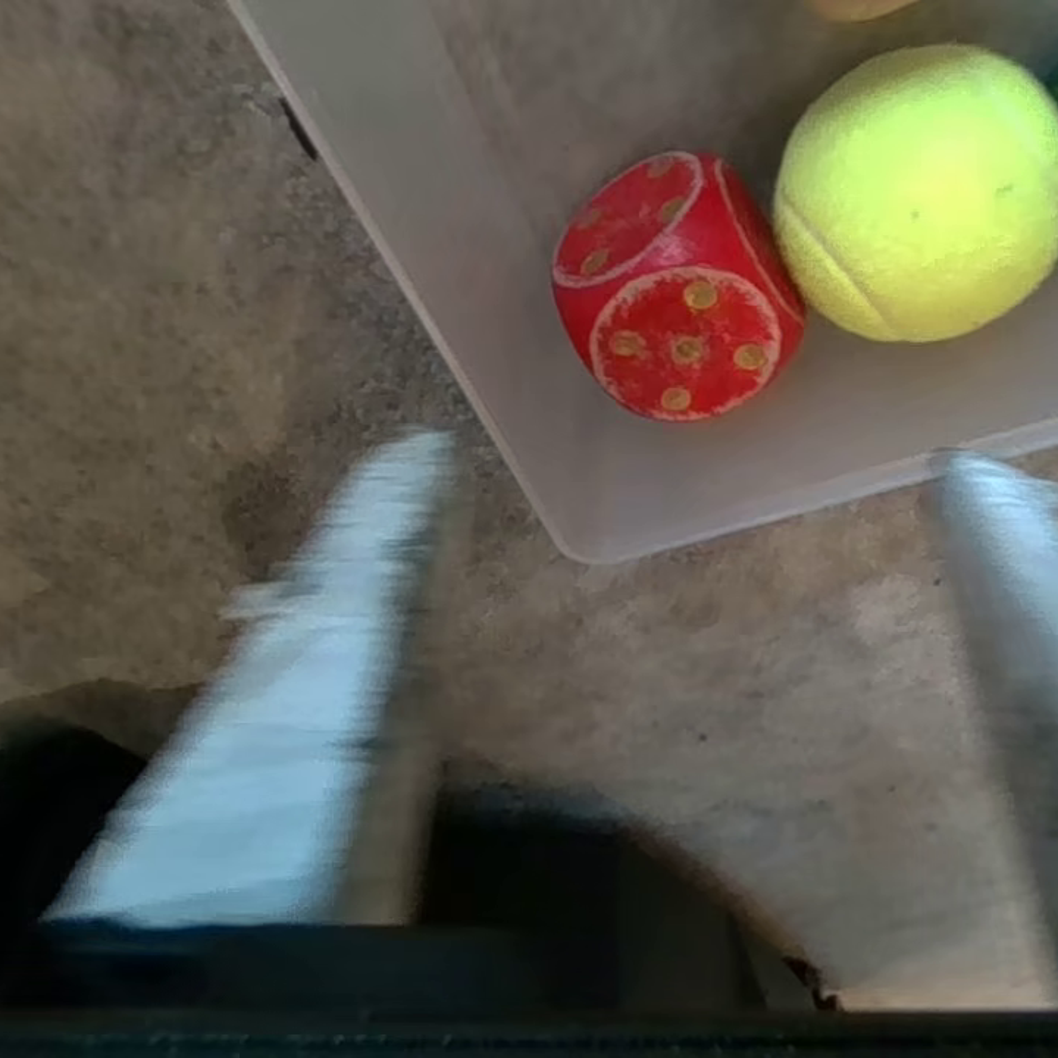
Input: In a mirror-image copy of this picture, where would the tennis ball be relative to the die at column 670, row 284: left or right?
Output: Left
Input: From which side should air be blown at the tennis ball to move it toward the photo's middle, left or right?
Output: Right
